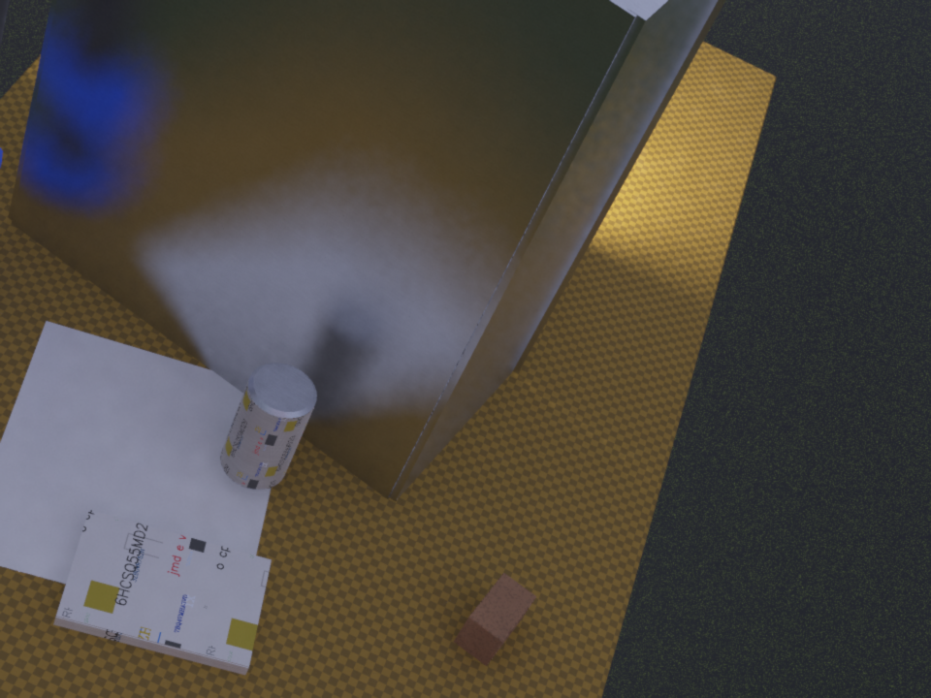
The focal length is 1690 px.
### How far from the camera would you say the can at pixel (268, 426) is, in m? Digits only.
1.56

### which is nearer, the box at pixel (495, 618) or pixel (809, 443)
box at pixel (495, 618)

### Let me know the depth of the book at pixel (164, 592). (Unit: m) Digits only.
1.51

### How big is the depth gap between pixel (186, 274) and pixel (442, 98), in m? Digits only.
0.28

